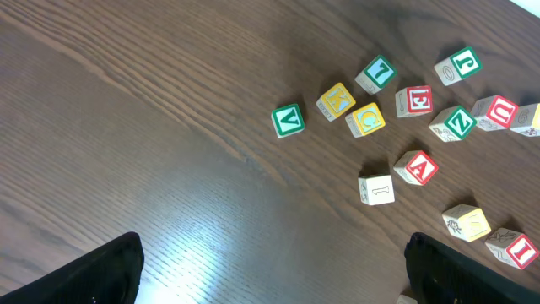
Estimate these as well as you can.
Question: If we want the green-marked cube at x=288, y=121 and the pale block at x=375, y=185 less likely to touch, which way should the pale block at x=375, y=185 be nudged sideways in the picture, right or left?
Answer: right

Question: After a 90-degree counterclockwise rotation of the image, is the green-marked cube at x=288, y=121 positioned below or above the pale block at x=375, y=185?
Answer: below

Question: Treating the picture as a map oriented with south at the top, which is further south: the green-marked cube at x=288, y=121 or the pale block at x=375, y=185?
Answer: the green-marked cube

